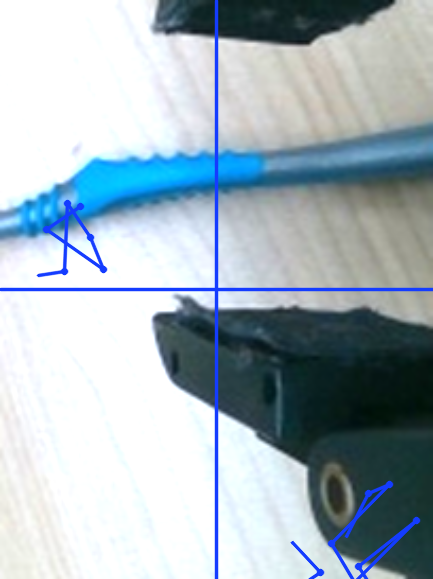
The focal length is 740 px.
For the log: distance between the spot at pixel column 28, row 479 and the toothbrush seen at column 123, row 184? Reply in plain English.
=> Just about 71 mm.
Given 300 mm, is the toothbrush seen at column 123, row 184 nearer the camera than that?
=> Yep
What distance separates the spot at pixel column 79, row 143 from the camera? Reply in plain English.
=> 152 mm from the camera.
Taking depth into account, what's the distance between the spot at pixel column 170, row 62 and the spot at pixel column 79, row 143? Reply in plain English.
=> Best guess: 26 mm.
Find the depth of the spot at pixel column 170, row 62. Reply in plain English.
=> 145 mm from the camera.
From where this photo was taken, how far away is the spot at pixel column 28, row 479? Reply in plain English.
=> Estimated at 163 mm.
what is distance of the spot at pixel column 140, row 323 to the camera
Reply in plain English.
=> Around 153 mm.
